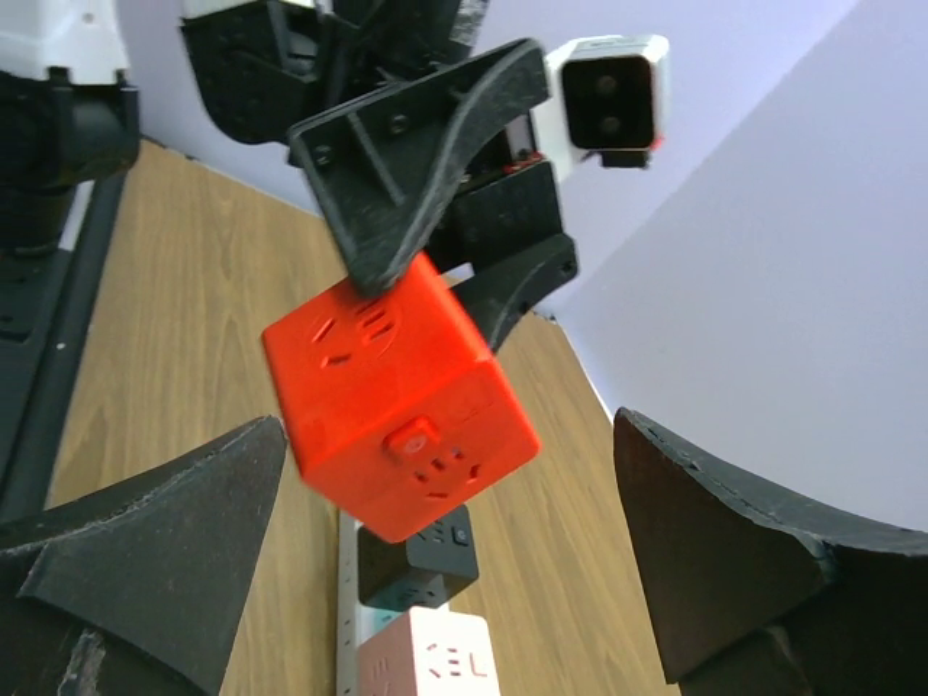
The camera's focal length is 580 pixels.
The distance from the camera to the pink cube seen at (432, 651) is 317 mm.
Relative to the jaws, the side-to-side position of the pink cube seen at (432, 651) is 14 mm left.
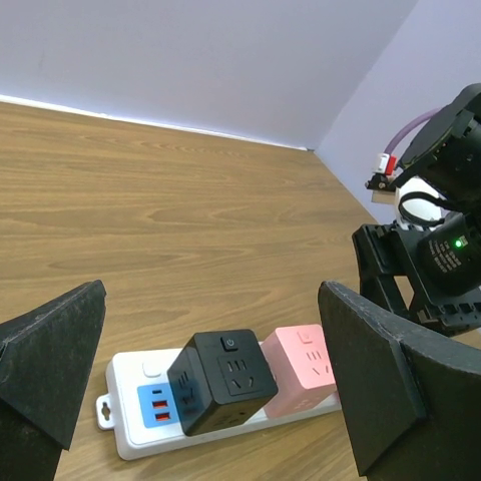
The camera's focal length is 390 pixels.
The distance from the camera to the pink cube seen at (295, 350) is 341 mm.
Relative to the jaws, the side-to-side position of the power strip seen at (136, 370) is 69 mm left.
